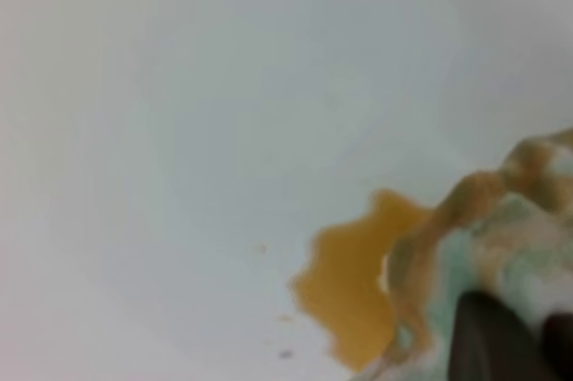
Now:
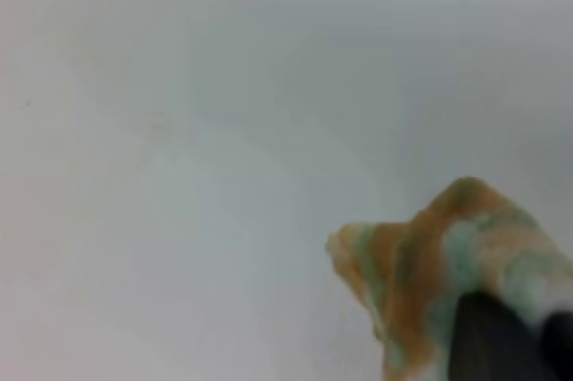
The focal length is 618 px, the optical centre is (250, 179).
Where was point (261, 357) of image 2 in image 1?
out of view
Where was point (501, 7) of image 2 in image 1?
out of view
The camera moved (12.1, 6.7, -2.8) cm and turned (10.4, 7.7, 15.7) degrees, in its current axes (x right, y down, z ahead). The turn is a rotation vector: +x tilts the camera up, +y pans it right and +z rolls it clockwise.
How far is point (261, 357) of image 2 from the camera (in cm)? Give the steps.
In image 1: out of view, so can't triangulate
Estimated depth ≈ 22.0 cm
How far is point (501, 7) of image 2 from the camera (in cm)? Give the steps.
In image 1: out of view, so can't triangulate
Estimated depth ≈ 24.8 cm
